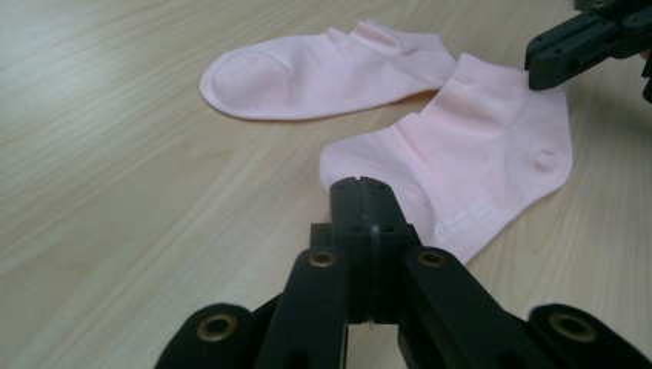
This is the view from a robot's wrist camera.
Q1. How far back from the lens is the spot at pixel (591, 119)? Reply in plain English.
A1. About 266 millimeters from the camera.

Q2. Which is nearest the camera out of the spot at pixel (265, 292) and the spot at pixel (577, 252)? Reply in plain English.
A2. The spot at pixel (265, 292) is closest.

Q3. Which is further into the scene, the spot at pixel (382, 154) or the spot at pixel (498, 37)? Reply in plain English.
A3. The spot at pixel (498, 37), by depth.

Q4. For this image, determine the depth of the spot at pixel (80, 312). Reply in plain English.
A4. I'd say 129 millimeters.

